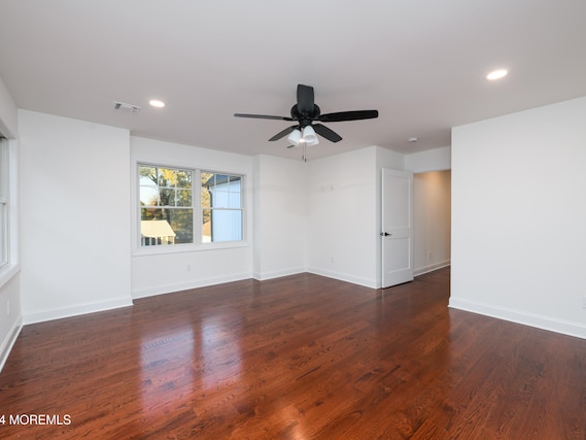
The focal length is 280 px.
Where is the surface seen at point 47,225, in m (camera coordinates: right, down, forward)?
(-3.03, 0.06, 3.50)

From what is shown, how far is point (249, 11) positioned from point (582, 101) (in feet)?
11.6

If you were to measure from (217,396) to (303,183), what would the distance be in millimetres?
4750

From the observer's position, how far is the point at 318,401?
6.50 ft

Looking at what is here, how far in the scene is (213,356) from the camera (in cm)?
263

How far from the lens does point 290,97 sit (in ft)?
9.49

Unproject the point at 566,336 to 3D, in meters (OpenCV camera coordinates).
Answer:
(2.96, 1.26, 2.96)

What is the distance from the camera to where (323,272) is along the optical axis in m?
5.91

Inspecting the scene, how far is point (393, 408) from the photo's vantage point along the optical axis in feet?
6.22

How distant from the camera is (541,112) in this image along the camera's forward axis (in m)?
3.15

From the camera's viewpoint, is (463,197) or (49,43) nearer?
(49,43)

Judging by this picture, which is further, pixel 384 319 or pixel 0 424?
pixel 384 319

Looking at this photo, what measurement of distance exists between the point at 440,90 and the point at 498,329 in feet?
8.96

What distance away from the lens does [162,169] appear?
4793 mm

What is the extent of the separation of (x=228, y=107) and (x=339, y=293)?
10.7ft

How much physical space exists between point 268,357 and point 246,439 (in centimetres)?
95

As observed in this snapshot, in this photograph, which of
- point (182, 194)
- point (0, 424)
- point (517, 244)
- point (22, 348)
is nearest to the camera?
point (0, 424)

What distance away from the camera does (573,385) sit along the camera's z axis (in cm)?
211

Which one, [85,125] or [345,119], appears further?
[85,125]

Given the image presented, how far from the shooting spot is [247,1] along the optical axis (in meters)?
1.65

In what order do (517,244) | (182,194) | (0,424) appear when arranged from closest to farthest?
(0,424)
(517,244)
(182,194)

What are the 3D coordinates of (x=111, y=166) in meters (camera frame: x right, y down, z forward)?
(-2.52, -0.74, 3.92)

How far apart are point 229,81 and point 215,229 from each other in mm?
3292
